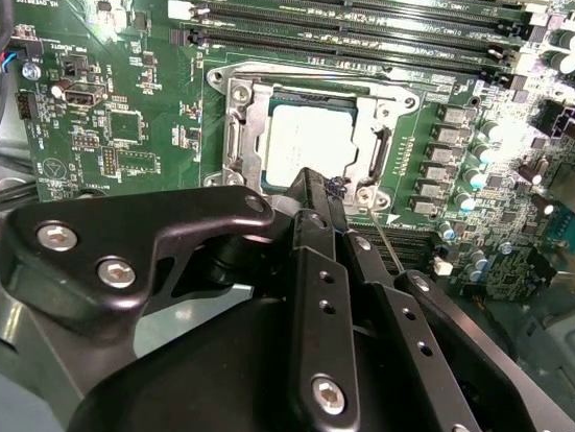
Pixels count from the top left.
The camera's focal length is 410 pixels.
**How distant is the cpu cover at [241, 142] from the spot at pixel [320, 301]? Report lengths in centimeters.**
It comes to 13.7 cm.

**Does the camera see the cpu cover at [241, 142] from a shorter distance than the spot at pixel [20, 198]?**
yes

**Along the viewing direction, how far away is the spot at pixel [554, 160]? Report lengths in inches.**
Depth: 8.6 in.

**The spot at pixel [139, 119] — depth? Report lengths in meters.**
Roughly 0.206 m from the viewpoint.

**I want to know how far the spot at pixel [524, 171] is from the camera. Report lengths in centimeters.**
Its depth is about 21.8 cm.

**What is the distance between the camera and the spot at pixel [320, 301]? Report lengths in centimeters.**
Depth: 8.4 cm.

